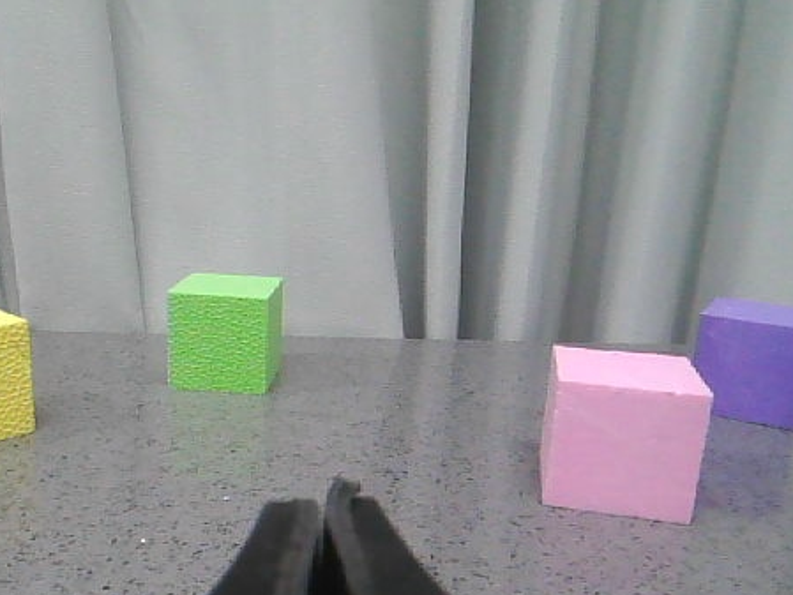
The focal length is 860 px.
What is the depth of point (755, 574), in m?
0.338
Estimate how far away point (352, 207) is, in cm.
63.4
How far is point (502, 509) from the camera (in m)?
0.384
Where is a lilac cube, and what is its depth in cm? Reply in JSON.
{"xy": [755, 348], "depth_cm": 49.8}
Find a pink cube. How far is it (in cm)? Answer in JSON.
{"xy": [626, 421], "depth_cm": 37.1}
